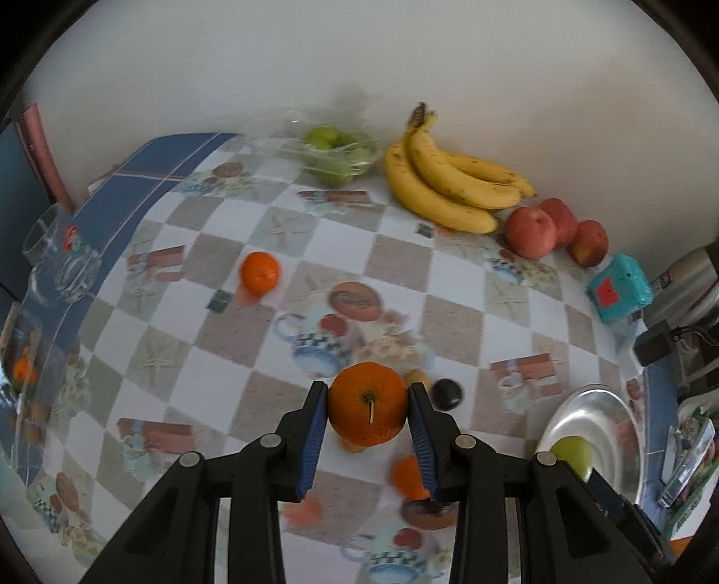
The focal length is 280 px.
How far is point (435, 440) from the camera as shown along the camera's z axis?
0.254 ft

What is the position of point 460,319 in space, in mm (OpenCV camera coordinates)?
(98, 3, 272)

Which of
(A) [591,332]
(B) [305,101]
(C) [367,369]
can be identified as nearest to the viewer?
(C) [367,369]

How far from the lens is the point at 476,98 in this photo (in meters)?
0.29

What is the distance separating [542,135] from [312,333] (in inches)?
17.36

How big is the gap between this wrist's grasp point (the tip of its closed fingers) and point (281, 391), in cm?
11.7

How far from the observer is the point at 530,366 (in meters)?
0.26

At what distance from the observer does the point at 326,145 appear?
1.155ft

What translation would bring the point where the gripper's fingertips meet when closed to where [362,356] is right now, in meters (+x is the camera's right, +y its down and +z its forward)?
(-0.001, 0.001, 0.114)

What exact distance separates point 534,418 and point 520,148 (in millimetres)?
387

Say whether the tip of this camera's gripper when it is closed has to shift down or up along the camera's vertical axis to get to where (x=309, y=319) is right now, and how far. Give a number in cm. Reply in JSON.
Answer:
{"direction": "up", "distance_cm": 3.2}

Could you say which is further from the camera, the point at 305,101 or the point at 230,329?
the point at 305,101

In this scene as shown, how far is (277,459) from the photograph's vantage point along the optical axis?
0.07m

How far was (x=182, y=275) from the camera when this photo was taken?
0.838 ft

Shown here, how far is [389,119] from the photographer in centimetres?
35.2

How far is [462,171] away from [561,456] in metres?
0.34

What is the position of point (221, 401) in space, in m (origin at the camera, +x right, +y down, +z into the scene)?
(-0.123, 0.073, 0.208)

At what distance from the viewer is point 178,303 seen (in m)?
0.24

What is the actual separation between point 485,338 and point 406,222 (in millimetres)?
168

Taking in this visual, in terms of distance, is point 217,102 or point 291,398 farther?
point 217,102

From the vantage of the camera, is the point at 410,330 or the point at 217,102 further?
the point at 217,102

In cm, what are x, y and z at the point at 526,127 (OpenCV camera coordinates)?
(24.8, -28.9, 29.4)

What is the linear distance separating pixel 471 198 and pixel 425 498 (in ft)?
1.07

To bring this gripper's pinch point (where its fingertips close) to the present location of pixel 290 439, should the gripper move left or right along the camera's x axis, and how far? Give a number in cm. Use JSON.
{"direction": "left", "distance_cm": 2.3}

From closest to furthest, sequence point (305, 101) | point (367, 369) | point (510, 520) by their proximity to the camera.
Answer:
point (367, 369) < point (510, 520) < point (305, 101)

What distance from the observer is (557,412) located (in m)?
0.20

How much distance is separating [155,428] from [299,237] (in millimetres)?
249
